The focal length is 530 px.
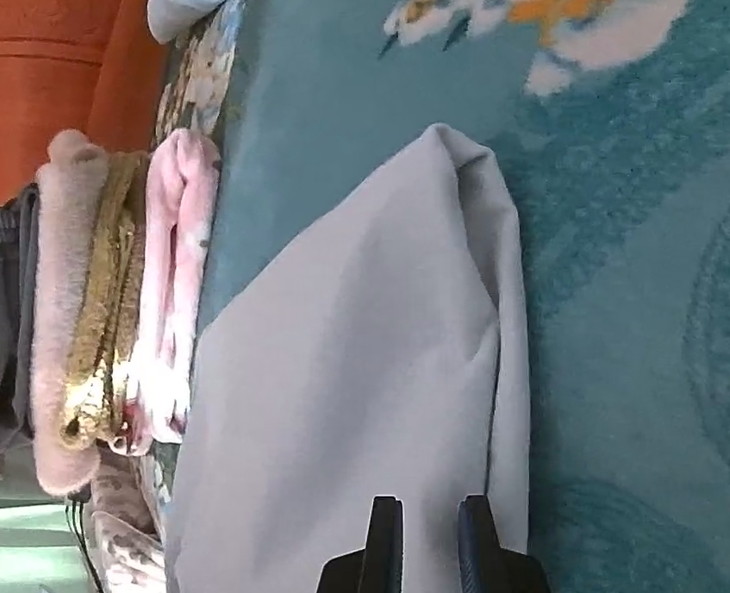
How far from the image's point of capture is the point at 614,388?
0.402 feet

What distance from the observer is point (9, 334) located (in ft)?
1.28

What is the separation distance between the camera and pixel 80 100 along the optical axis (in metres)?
0.80

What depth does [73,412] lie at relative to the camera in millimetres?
416

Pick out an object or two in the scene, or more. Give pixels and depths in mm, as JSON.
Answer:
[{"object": "red wooden headboard", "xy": [9, 84], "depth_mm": 720}]

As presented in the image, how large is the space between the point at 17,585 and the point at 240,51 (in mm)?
1233

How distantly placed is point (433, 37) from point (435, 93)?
0.03m

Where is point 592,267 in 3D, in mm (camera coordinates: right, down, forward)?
(61, -9, 133)

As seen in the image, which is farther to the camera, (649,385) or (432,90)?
(432,90)

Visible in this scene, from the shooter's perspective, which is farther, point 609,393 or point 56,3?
point 56,3

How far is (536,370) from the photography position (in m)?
0.15

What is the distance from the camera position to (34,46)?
2.392 ft

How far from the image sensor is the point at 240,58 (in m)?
0.45

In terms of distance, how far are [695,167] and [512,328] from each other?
0.222ft

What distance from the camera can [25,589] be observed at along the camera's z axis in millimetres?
928

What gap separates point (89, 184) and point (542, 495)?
42.4cm

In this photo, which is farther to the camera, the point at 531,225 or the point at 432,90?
the point at 432,90

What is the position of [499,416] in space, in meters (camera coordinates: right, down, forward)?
(0.037, 0.033, 0.139)
